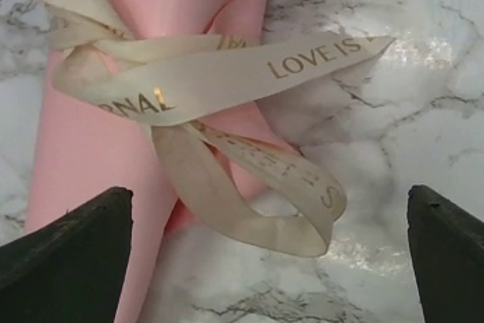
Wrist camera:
> Would you need to subtract from the cream ribbon located at 169,81's x-coordinate to reach the centre's x?
no
> If I poke the cream ribbon located at 169,81 on its right side, will it slide toward the centre of the photo?
no
